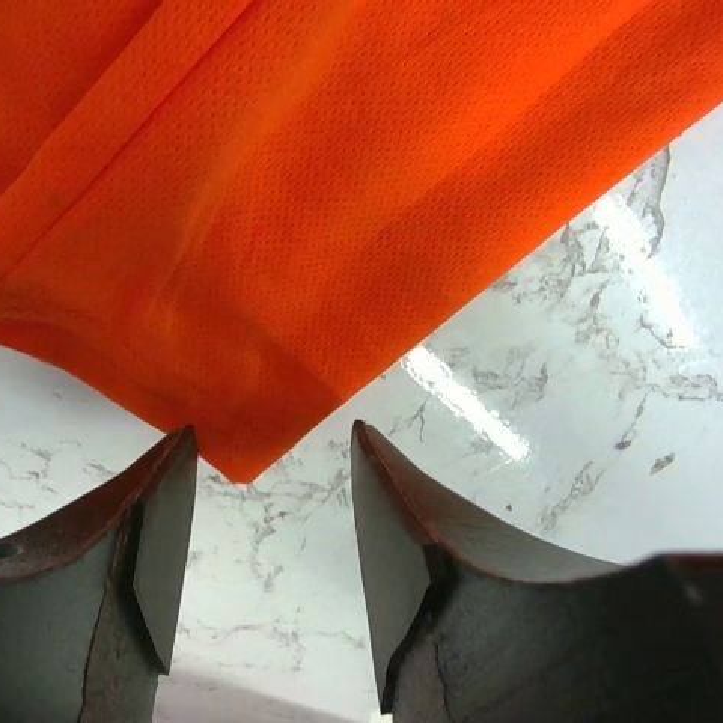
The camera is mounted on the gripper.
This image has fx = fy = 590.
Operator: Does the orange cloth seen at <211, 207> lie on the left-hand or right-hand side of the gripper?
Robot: Relative to my fingers, the orange cloth seen at <211, 207> is on my left.
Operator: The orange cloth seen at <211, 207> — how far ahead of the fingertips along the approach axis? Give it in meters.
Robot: The orange cloth seen at <211, 207> lies ahead of the gripper tips, along the gripper axis, by 0.015 meters.
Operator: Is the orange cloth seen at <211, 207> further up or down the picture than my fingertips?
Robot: In the picture, the orange cloth seen at <211, 207> appears further up.
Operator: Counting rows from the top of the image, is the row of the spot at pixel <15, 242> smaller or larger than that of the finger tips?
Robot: The row number is smaller for the spot at pixel <15, 242>.
